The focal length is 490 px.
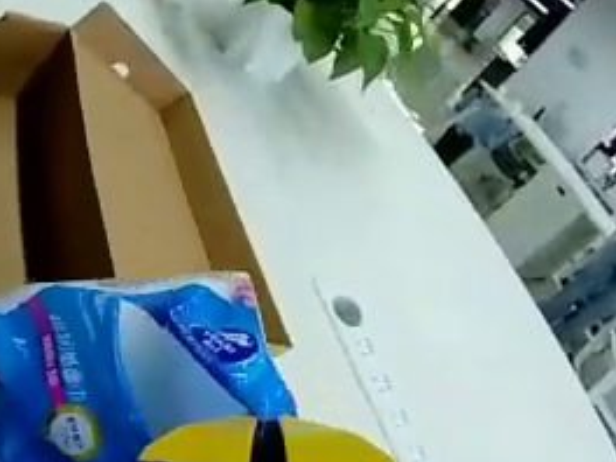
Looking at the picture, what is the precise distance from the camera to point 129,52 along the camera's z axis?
0.43m

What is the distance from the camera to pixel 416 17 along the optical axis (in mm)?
688

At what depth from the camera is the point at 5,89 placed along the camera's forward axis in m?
0.38

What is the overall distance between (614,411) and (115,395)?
2276mm

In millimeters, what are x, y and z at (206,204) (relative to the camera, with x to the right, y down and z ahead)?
(-92, -24, 440)

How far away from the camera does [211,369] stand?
13.6cm

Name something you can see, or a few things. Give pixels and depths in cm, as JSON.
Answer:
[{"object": "pack", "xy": [113, 381], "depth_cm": 12.6}, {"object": "box", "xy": [26, 183], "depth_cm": 35.0}]

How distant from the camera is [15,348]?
0.432 ft

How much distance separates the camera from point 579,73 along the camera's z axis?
460.6 centimetres

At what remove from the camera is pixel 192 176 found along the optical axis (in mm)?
457

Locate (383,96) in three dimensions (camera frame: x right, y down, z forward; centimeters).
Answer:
(19.1, -32.9, 118.0)

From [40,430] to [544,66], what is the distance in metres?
5.72

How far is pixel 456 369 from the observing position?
58.7 cm

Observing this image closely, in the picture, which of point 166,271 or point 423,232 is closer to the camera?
point 166,271

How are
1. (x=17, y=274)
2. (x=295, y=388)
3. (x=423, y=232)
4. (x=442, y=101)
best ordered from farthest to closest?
(x=442, y=101) > (x=423, y=232) > (x=295, y=388) > (x=17, y=274)

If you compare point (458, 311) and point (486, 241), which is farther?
point (486, 241)

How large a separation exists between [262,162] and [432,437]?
38.2cm

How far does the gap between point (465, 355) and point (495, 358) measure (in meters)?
0.09
